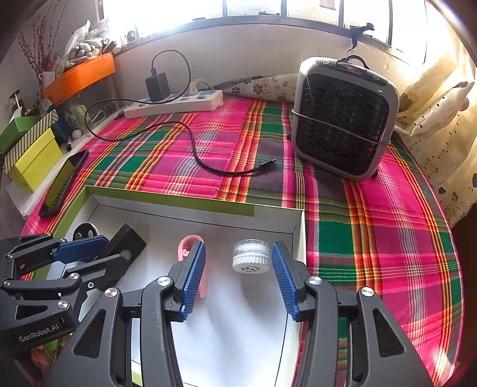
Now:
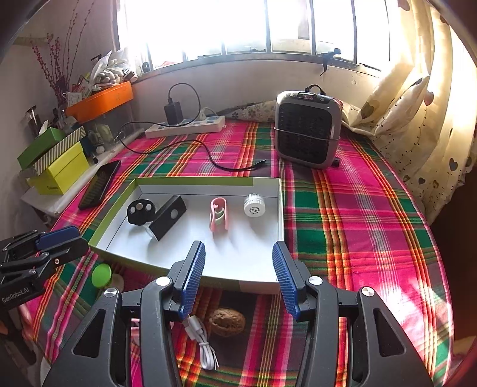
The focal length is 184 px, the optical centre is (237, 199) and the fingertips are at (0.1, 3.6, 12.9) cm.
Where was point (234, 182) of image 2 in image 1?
[222, 208]
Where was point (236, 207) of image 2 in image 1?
[223, 248]
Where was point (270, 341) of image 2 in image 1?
out of view
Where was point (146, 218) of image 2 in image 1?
[94, 252]
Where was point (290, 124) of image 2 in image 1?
[319, 108]
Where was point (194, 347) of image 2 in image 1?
out of view
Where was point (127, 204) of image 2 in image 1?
[75, 225]
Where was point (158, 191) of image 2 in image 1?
[116, 204]
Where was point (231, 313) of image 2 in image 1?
out of view
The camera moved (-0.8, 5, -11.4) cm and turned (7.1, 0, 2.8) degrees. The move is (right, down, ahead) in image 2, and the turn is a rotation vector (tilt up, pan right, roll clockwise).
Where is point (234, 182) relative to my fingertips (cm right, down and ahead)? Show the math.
Match in image 1: (222, 208)
Lens distortion: small
With the camera's turn undone = (222, 208) rotated by (-7.1, 0, -2.8) degrees = (223, 232)
Parallax in y = 232 − 182 = 50 px
Pixels from centre = 232 − 199 = 33 px
Depth = (focal length × move down − pixels from centre × move ahead) ÷ parallax = (184 × 5 − 33 × (-11.4)) ÷ 50 = (920 − (-376.2)) ÷ 50 = 1296.2 ÷ 50 = 25.9 cm
Right of the camera = (x − centre x) × depth ÷ focal length = (234 − 237) × 25.9 ÷ 184 = -0.4 cm
Down from the camera = (y − centre y) × depth ÷ focal length = (182 − 199) × 25.9 ÷ 184 = -2.4 cm
From the fingertips = (right, down, depth) − fingertips = (-0.4, -2.4, 25.9) − (0.1, 3.6, 12.9) = (-0.5, -6.0, 13.0) cm
Between the fingers? no
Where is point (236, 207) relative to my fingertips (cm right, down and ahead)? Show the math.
Match in image 1: (223, 248)
Lens distortion: small
With the camera's turn undone = (223, 248) rotated by (-7.1, 0, -2.8) degrees = (225, 274)
Parallax in y = 274 − 207 = 67 px
Pixels from centre = 274 − 199 = 75 px
Depth = (focal length × move down − pixels from centre × move ahead) ÷ parallax = (184 × 5 − 75 × (-11.4)) ÷ 67 = (920 − (-855)) ÷ 67 = 1775 ÷ 67 = 26.5 cm
Right of the camera ≈ 0.0 cm
Down from the camera ≈ 1.1 cm
From the fingertips = (right, down, depth) − fingertips = (0.0, 1.1, 26.5) − (0.1, 3.6, 12.9) = (-0.1, -2.5, 13.6) cm
Between the fingers? no
